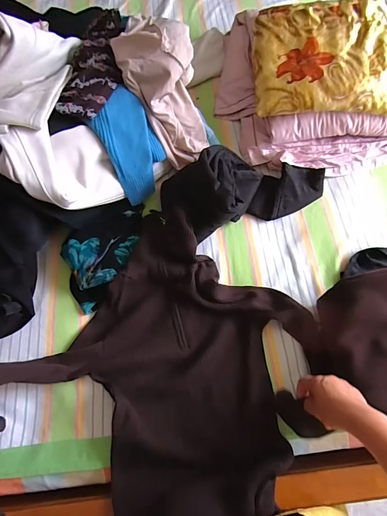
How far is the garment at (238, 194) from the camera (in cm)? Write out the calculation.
Endpoints: (166, 212), (313, 169)
Actual size ≈ 36.4 cm
Size in the image = √((313 - 166)² + (212 - 169)²) = 153 px
Focal length ≈ 310 px
Distance from the camera = focal length × actual size / size in the image = 310 × 36.4 / 153 = 73.8 cm
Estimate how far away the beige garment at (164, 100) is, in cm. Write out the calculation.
Endpoints: (140, 15), (177, 170)
Actual size ≈ 37.7 cm
Size in the image = √((177 - 140)² + (170 - 15)²) = 159 px
Distance from the camera = focal length × actual size / size in the image = 310 × 37.7 / 159 = 73.5 cm
